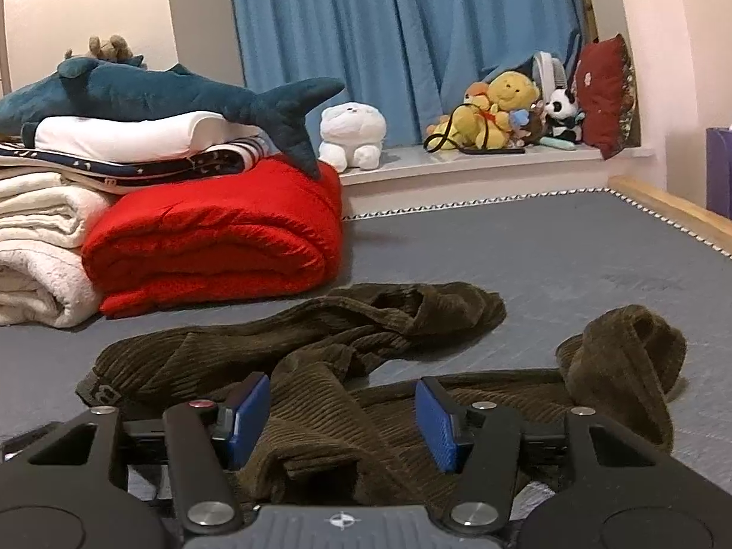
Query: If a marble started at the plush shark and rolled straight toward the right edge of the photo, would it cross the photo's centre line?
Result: yes
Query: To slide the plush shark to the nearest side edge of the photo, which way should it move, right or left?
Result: left
